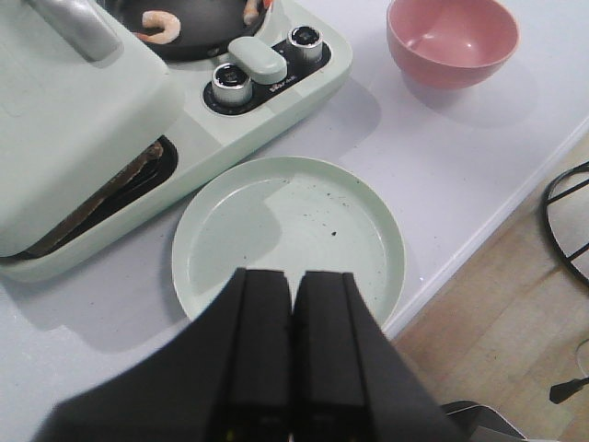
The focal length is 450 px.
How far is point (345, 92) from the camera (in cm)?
48.5
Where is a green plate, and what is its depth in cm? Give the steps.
Location: (295, 215)
Edges: (174, 235), (402, 243)
Size in pixels = sqrt((402 - 174)^2 + (243 - 235)^2) = 228 px
True size ≈ 18.3 cm
Depth = focal length * true size / size in pixels = 450 * 18.3 / 228 = 36.1 cm
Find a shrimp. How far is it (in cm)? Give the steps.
Location: (154, 18)
Edges: (141, 24), (180, 31)
Size in pixels = sqrt((180 - 141)^2 + (31 - 24)^2) = 40 px
True size ≈ 3.8 cm
Depth = focal length * true size / size in pixels = 450 * 3.8 / 40 = 42.8 cm
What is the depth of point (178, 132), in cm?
36.7
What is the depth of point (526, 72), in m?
0.515
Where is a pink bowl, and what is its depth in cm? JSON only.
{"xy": [448, 43], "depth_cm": 51.3}
